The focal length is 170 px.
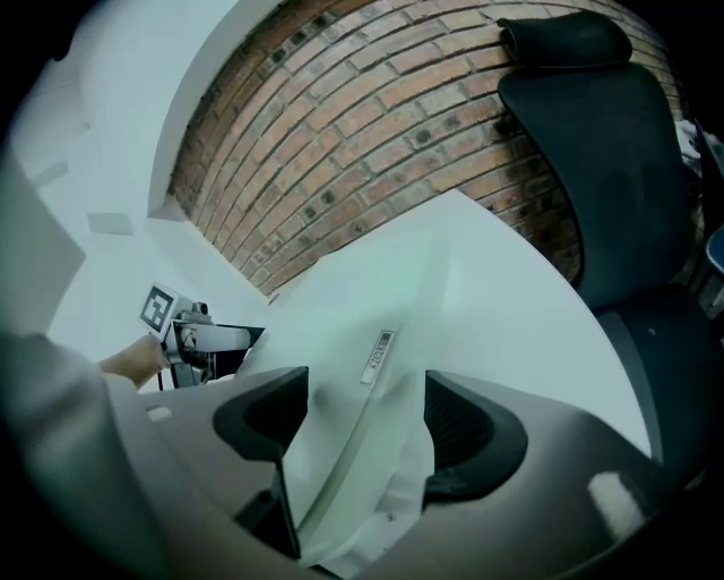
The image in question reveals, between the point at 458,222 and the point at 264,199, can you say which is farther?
the point at 264,199

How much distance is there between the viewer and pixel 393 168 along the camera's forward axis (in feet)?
1.203

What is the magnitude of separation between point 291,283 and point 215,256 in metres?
0.410

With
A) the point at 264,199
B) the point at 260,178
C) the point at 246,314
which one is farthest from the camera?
the point at 246,314

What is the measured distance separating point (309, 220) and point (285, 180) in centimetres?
13.6

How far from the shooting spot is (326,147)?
352mm

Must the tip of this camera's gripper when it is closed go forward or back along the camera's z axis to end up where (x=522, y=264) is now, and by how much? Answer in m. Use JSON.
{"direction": "forward", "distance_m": 0.033}

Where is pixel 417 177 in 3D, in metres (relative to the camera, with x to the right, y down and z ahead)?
(0.129, -0.271, 0.370)

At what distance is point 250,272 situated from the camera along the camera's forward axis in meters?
0.677

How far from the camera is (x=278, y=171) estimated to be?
1.311 feet

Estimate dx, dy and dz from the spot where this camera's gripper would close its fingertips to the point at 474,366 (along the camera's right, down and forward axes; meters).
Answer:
(0.090, 0.007, 0.004)

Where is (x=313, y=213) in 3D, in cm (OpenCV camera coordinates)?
(-15.4, -22.0, 47.4)

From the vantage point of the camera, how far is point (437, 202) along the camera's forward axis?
0.367 metres

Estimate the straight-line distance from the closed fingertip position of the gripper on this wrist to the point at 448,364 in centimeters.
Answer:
7.6

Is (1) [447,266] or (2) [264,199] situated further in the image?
(2) [264,199]

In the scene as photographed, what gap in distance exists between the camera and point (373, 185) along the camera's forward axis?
0.401m

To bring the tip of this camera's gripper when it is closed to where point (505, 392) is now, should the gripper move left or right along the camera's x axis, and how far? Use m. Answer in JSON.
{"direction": "right", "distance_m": 0.062}

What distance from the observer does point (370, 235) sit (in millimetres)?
468

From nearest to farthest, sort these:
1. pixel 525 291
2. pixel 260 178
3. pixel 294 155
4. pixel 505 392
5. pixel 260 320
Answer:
1. pixel 505 392
2. pixel 525 291
3. pixel 294 155
4. pixel 260 178
5. pixel 260 320

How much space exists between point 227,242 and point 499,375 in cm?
86.8

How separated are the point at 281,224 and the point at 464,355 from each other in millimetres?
589

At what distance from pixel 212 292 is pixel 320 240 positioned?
52.8cm

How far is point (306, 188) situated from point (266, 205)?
0.156 metres

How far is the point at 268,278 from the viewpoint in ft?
2.242

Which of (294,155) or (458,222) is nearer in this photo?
(458,222)

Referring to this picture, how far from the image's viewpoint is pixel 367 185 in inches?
15.88

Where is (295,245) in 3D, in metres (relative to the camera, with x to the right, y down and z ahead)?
(-0.240, -0.145, 0.555)
